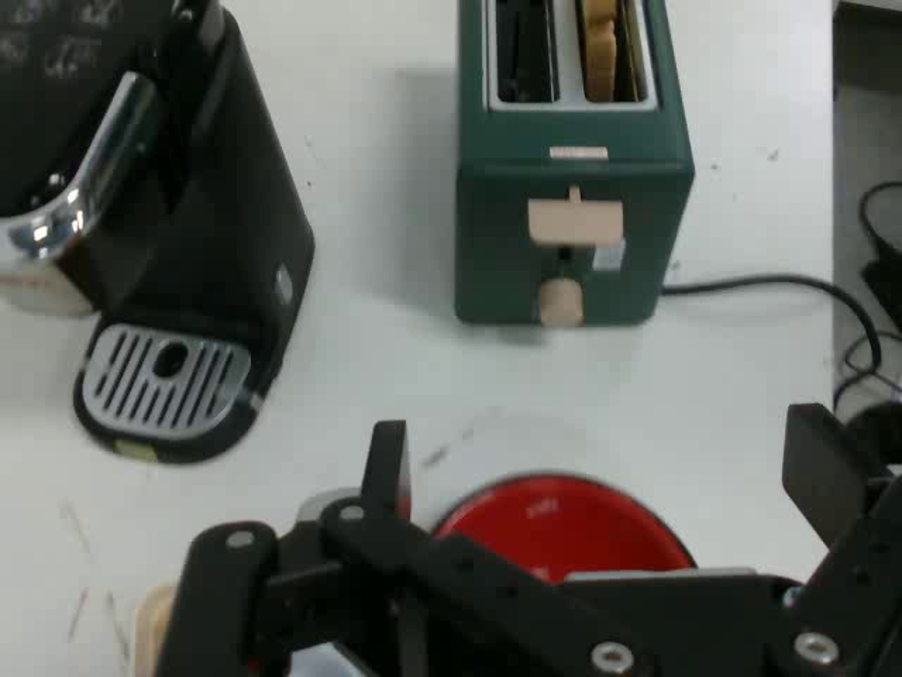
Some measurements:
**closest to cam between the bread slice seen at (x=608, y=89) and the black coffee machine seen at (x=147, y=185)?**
the black coffee machine

